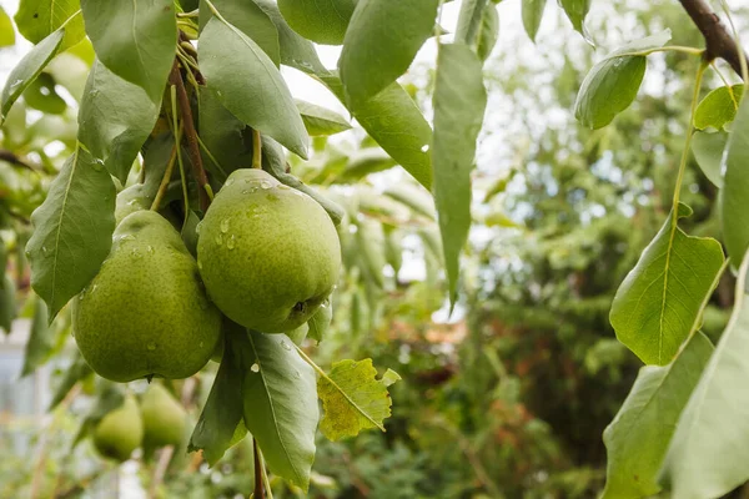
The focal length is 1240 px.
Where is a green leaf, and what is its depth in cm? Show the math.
Location: (455, 147)
Edge pixels: (452, 302), (460, 45)
Span in the image = √((460 − 452)² + (302 − 45)²) = 257 px
True span ≈ 10.1 cm
Distance from the camera = focal length × true span ÷ span in the image = 1240 × 10.1 ÷ 257 = 48.7 cm
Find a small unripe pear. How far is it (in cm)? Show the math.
Location: (267, 252)
Edge pixels: (240, 170), (292, 328)
Span in the image = √((292 − 240)² + (328 − 170)²) = 166 px
True span ≈ 8.1 cm
Distance from the camera = focal length × true span ÷ span in the image = 1240 × 8.1 ÷ 166 = 60.5 cm
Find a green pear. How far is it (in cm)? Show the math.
Location: (146, 307)
Edge pixels: (142, 377), (149, 211)
Span in the image = √((149 − 142)² + (377 − 211)²) = 166 px
True span ≈ 8.1 cm
Distance from the camera = focal length × true span ÷ span in the image = 1240 × 8.1 ÷ 166 = 60.5 cm
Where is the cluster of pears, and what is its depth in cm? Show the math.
Location: (225, 278)
Edge pixels: (78, 343), (330, 218)
Span in the image = √((330 − 78)² + (343 − 218)²) = 281 px
True span ≈ 13.7 cm
Distance from the camera = focal length × true span ÷ span in the image = 1240 × 13.7 ÷ 281 = 60.5 cm
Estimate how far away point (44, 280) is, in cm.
60.2
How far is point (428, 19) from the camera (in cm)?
51.4
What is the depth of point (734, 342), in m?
0.458
